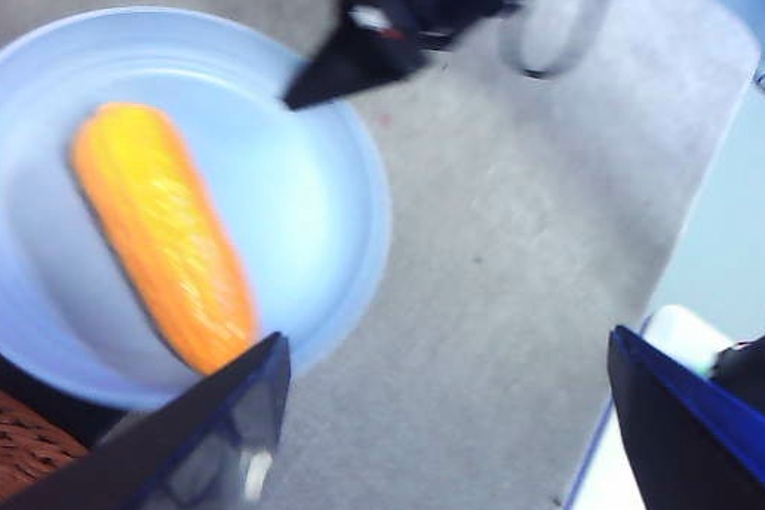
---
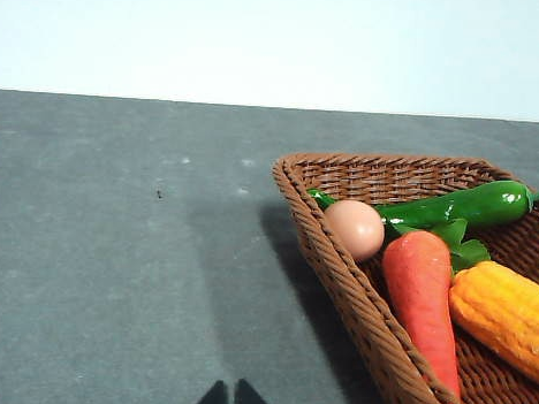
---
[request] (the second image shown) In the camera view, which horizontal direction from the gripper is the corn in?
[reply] right
